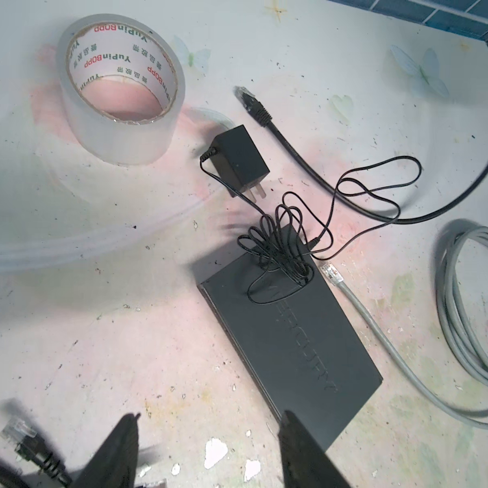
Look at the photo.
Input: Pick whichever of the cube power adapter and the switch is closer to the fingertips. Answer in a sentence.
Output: The switch is the nearer one.
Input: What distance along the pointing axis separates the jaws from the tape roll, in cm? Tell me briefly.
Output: Something like 22.8 centimetres.
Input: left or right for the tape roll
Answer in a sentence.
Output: That's left.
